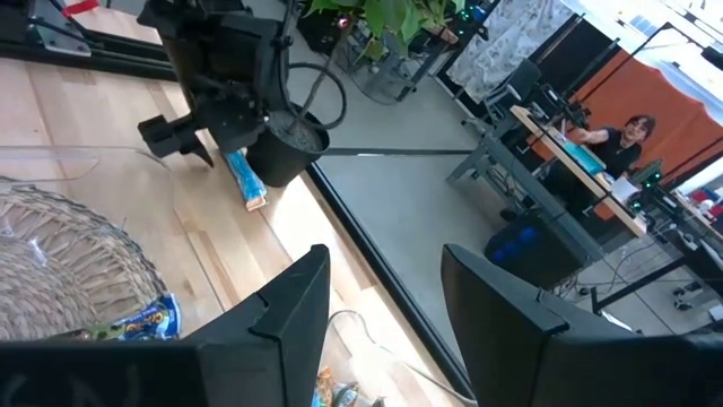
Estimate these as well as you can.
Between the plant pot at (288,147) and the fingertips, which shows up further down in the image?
The fingertips
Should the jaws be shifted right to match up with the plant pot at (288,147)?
Nope
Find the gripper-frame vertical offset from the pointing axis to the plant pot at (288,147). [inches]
Down 2.2 inches
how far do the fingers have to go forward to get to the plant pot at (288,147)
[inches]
16.2 inches
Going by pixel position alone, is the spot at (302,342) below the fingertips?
Yep
